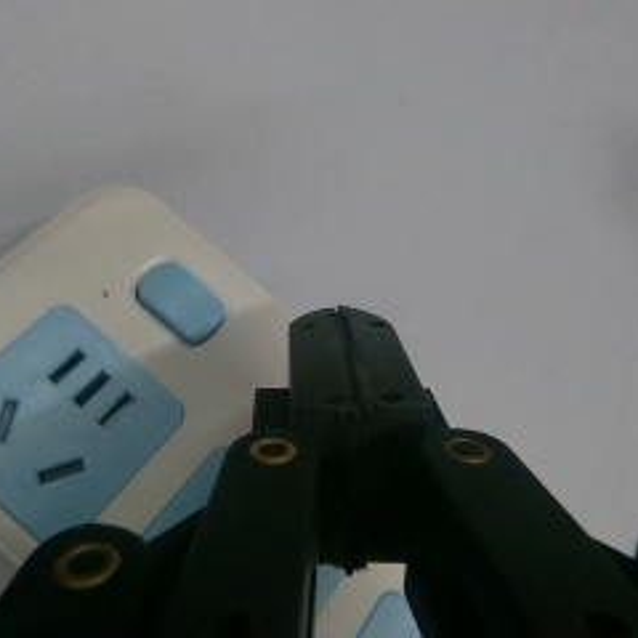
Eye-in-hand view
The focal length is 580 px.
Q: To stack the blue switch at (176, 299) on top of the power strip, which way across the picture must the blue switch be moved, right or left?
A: left
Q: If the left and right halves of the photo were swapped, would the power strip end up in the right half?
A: yes
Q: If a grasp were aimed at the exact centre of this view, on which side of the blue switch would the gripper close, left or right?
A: right
